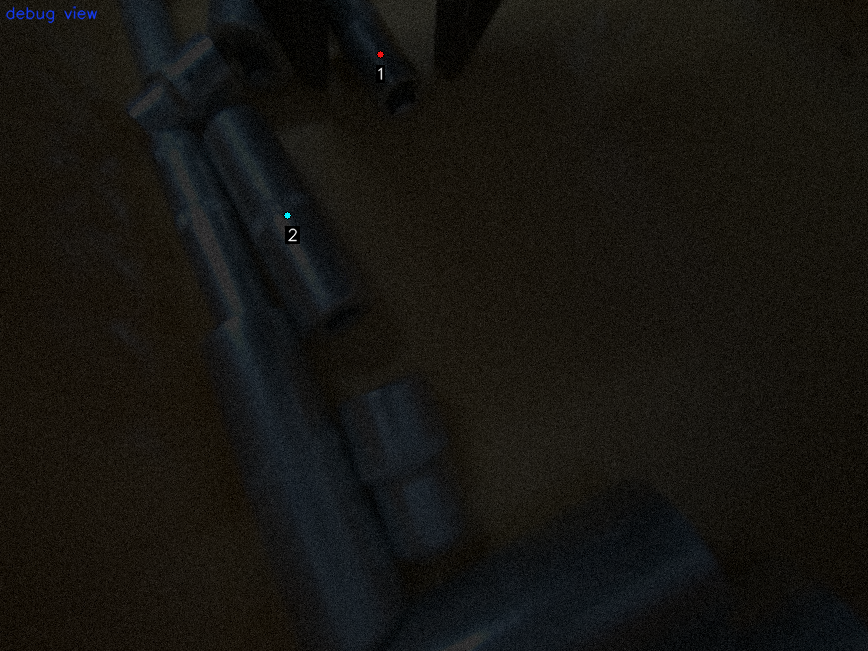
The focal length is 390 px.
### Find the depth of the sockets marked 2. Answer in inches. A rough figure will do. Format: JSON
{"value_in": 3}

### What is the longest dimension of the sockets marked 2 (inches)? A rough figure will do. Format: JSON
{"value_in": 2}

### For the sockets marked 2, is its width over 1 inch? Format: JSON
{"value": false}

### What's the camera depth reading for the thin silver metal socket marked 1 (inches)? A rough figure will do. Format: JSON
{"value_in": 3}

